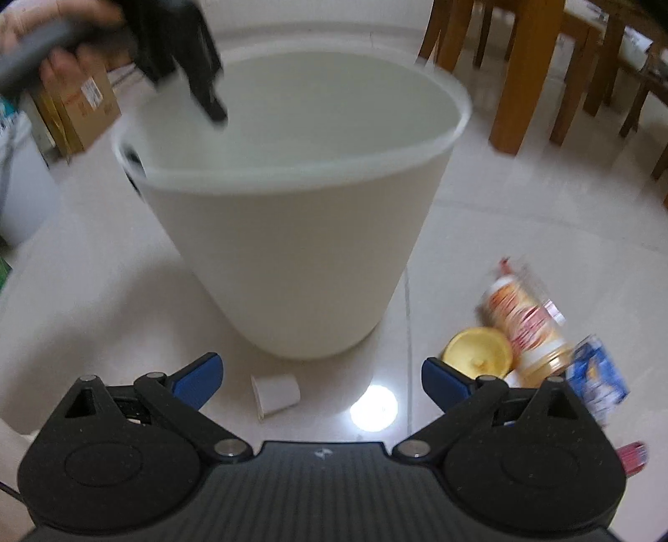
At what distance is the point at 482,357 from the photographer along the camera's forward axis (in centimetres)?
32.7

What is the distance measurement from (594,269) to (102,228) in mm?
936

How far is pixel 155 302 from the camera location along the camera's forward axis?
1.281 ft

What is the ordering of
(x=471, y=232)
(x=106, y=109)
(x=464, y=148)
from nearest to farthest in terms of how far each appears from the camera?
(x=471, y=232) < (x=464, y=148) < (x=106, y=109)

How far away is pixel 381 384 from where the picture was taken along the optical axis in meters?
0.337

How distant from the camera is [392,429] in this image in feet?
1.009

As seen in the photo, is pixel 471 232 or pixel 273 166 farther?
pixel 471 232

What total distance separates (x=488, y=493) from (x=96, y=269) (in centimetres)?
57.8

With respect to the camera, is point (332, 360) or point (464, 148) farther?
point (464, 148)

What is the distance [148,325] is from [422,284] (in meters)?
0.377

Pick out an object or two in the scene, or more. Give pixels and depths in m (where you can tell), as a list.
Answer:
- lamp glare [374, 407]: 0.322 m
- white plastic bin [292, 250]
- grey container [21, 188]
- blue wrapper [597, 375]
- cardboard box [79, 109]
- snack canister [522, 325]: 0.301 m

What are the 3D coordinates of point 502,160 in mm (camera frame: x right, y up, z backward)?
(392, 289, -591)

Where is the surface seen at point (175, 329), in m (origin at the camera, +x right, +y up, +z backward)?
(-0.200, -0.055, -0.369)

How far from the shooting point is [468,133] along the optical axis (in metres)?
0.649

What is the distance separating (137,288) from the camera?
0.403 m

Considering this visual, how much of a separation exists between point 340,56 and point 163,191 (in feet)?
0.733

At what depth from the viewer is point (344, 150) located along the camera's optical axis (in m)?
0.303

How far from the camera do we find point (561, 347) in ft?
0.889
